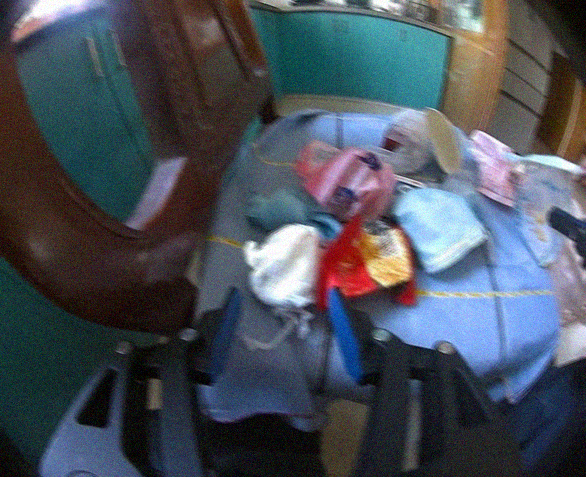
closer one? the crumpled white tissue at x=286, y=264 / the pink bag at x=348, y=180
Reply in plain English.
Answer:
The crumpled white tissue, I think.
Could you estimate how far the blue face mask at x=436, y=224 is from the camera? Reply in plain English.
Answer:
Maybe 141 millimeters.
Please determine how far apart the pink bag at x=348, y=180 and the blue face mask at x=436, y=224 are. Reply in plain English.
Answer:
Approximately 76 millimeters.
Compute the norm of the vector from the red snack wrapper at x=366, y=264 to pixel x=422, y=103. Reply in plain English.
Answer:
Roughly 1907 millimeters in a straight line.
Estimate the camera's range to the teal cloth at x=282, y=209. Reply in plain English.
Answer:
Maybe 189 millimeters.
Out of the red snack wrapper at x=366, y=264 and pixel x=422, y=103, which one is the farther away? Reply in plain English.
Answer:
Pixel x=422, y=103 is the more distant one.
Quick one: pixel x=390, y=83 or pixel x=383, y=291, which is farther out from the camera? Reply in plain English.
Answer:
It's pixel x=390, y=83.
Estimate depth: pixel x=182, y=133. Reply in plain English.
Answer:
Looks like 119 millimeters.
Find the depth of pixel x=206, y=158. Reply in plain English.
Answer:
About 144 millimeters from the camera.
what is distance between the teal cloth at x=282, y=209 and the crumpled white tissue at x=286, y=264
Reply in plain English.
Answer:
roughly 72 millimeters
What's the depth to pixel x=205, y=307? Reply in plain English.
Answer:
I'd say 124 millimeters.
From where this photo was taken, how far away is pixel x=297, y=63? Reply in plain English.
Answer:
Its depth is about 1310 millimeters.
